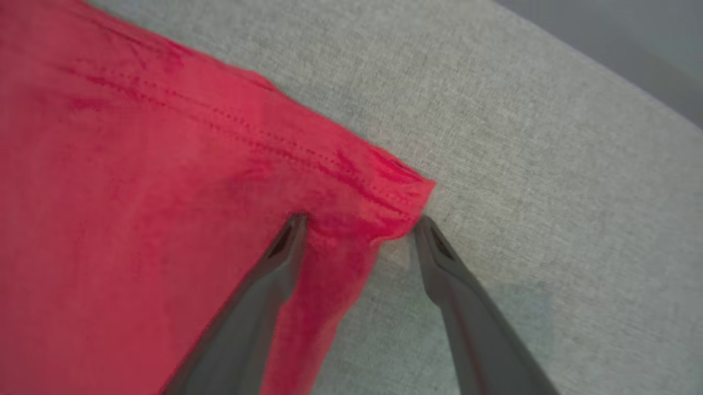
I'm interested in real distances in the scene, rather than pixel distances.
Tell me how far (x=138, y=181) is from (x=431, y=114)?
0.128 metres

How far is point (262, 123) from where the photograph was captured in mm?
114

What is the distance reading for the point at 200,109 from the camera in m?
0.113

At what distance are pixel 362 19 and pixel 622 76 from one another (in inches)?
4.46

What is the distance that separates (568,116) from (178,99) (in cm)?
16.4

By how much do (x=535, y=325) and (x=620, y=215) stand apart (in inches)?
2.31

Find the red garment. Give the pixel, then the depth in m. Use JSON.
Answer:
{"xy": [138, 164], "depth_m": 0.114}

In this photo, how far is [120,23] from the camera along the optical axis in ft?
0.346

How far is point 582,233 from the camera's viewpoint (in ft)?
0.360

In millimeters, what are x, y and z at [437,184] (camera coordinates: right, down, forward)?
(36, -5, 111)

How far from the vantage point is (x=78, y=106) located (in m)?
0.104

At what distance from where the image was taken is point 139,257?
10.7cm

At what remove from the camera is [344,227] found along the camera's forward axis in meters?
0.114

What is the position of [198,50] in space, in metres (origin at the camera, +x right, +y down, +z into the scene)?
(-0.065, -0.063, 0.113)

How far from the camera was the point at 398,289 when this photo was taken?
0.107m

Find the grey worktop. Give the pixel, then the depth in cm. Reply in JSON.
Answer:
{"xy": [549, 164], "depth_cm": 11.0}
